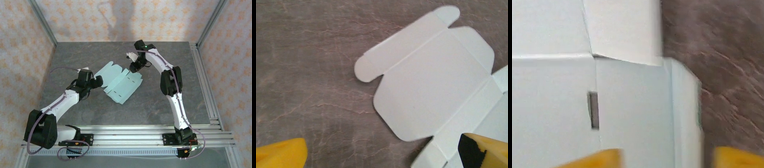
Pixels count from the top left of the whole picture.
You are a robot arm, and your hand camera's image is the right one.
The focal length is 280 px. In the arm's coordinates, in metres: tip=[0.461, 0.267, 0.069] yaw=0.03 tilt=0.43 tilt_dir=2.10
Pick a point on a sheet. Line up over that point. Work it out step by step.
Sheet: pixel (682, 128)
Spot straight below the gripper: (687, 119)
Gap right in the image ≈ -0.002 m
Gap up in the image ≈ -0.005 m
Image right, in the arm's axes = (cos(yaw), sin(yaw)) = (cos(0.03), sin(0.03)) = (1.000, 0.030)
Image up, in the arm's axes = (-sin(yaw), cos(yaw)) = (-0.030, 1.000)
Move = gap right × image right + gap up × image up = -0.002 × (1.000, 0.030) + (-0.005) × (-0.030, 1.000) = (-0.002, -0.005) m
Target = tip + move = (0.461, 0.267) + (-0.002, -0.005) = (0.459, 0.262) m
Distance to move = √((-0.002)² + (-0.005)²) = 0.005 m
Lined up before moving (within 0.02 m)? 0.005 < 0.02, so yes
